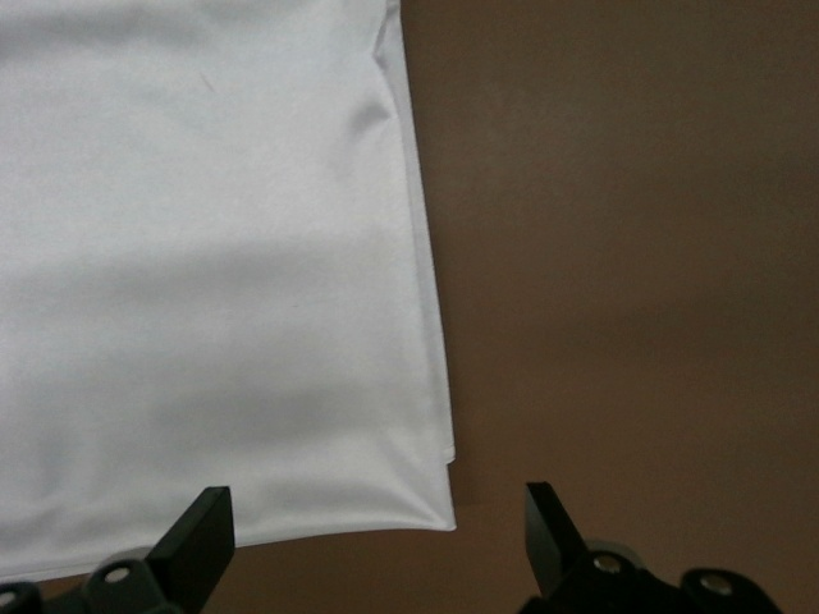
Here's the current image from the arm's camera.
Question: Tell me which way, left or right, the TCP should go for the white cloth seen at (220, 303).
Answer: left

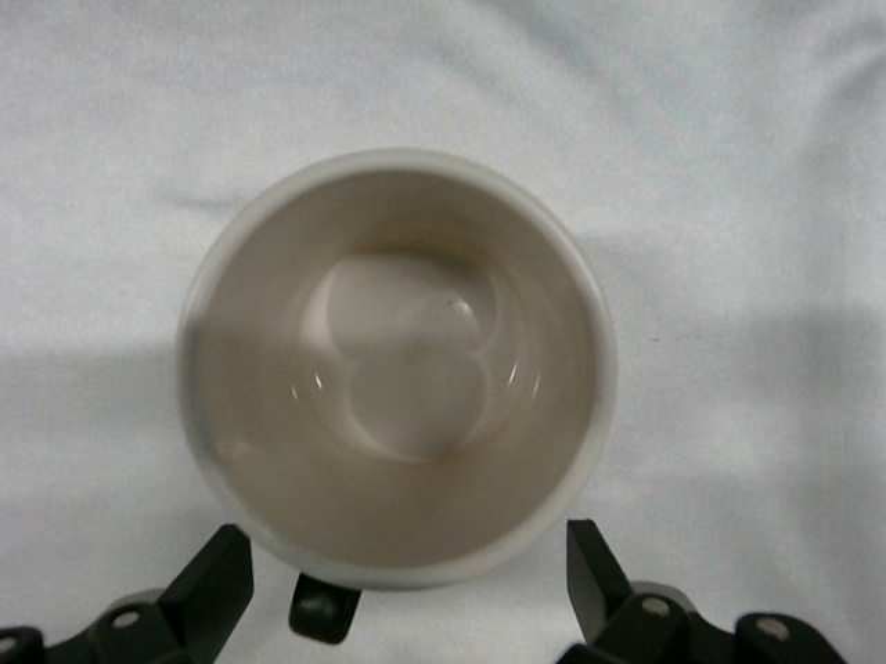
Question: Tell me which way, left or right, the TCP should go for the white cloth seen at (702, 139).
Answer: right

